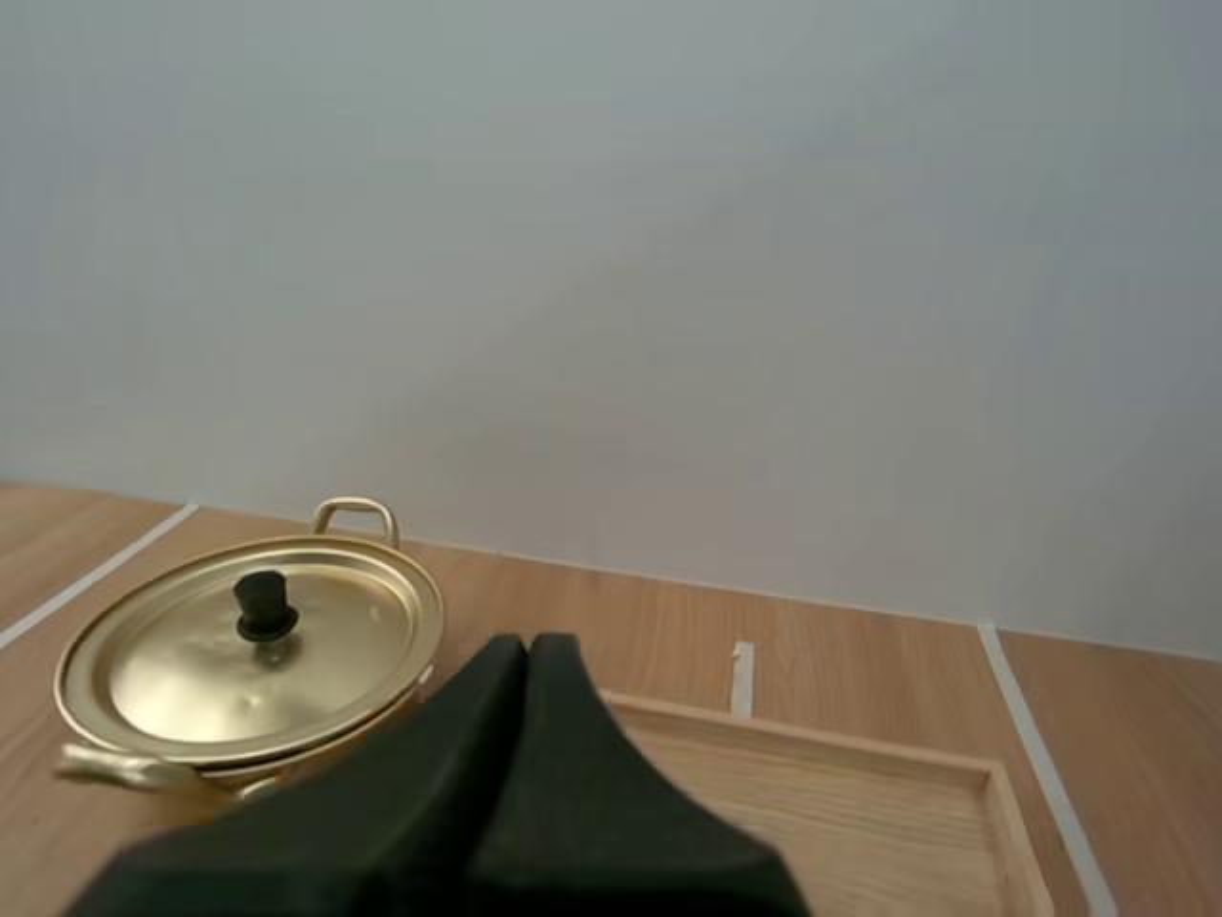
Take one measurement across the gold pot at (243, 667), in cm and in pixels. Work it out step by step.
True size ≈ 17.6 cm
Edges: (61, 759), (428, 575)
Size in the image = √((428 − 61)² + (759 − 575)²) = 411 px
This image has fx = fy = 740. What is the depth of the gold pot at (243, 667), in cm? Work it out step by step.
Depth = focal length × true size ÷ size in the image = 740 × 17.6 ÷ 411 = 31.7 cm
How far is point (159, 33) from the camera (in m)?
0.428
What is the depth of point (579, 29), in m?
0.388
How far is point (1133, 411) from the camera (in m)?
0.428
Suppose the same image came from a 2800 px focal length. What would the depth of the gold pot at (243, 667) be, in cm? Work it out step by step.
Depth = focal length × true size ÷ size in the image = 2800 × 17.6 ÷ 411 = 119.9 cm
